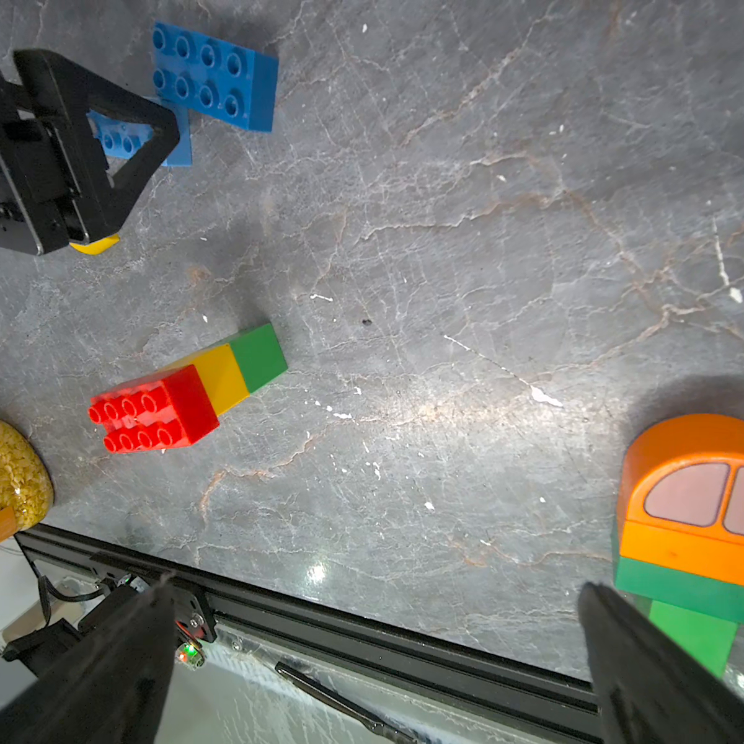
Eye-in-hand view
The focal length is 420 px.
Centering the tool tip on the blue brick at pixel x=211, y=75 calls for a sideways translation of 0.085 m left.
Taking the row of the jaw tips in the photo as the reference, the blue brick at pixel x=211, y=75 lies above it.
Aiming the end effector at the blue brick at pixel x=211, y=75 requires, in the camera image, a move up.
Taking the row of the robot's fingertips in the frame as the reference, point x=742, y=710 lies below it.
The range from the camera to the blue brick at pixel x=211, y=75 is 0.207 m.
